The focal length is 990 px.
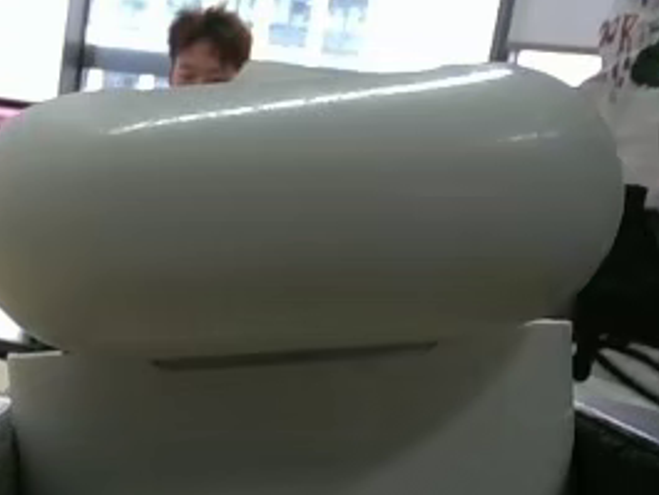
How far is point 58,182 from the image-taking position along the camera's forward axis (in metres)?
0.070

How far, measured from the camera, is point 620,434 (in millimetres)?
86

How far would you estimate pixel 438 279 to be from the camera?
7.9cm

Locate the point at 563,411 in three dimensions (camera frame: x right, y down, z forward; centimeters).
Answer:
(2.0, 1.5, 9.0)

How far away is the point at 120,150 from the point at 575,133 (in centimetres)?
3.5

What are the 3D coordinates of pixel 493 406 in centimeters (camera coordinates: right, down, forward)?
(1.4, 1.4, 8.8)

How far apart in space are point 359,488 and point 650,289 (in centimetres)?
34.2

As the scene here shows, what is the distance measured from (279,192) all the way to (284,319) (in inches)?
0.42

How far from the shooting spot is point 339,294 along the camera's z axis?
3.09 inches

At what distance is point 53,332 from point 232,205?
19 mm

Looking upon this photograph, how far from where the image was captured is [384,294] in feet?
0.260

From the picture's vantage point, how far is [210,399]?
0.085 metres

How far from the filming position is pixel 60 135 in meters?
0.071

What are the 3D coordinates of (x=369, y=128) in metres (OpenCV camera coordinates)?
(0.003, -0.009, 0.076)

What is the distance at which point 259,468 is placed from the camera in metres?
0.085

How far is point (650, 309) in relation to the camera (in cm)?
40.8

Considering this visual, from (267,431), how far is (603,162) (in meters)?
0.035
